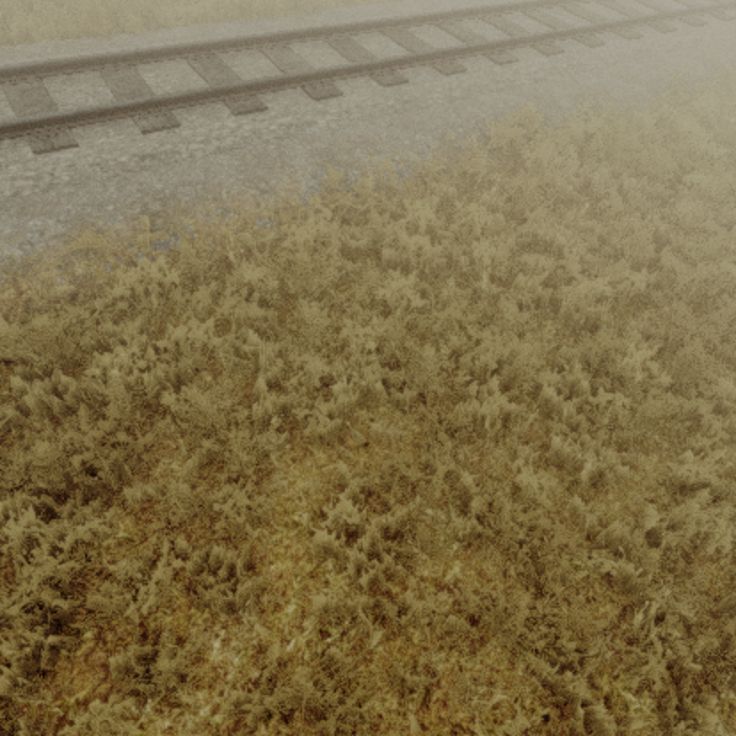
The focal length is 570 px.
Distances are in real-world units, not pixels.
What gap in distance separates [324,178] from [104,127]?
2916 millimetres

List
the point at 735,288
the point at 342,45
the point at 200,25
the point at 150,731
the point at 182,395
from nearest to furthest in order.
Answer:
1. the point at 150,731
2. the point at 182,395
3. the point at 735,288
4. the point at 342,45
5. the point at 200,25

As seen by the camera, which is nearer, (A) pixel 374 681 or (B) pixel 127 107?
(A) pixel 374 681

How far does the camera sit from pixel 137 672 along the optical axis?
13.5ft

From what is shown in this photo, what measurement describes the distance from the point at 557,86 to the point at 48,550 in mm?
9841

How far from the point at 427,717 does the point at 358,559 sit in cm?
112

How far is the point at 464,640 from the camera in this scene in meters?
4.44

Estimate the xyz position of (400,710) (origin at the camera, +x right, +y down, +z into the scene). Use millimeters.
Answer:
(258, 2311, 4179)

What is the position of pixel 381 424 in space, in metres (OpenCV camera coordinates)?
(0.16, 0.51, 5.59)

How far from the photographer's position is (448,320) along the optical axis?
603 cm

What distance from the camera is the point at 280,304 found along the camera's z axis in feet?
21.0

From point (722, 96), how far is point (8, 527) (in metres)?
12.2

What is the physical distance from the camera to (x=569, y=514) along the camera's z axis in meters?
5.05

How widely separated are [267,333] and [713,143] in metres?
7.61

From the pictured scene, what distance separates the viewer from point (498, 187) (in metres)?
7.44

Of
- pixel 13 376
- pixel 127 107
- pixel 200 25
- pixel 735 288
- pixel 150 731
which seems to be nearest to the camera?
pixel 150 731

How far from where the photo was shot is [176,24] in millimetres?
10370

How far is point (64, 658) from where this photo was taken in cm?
438

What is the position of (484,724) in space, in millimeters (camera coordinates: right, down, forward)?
(827, 2409, 4123)

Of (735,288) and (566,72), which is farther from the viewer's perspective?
(566,72)

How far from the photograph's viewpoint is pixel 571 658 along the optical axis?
12.9 feet

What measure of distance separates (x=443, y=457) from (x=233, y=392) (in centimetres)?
214

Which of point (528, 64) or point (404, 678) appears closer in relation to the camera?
point (404, 678)
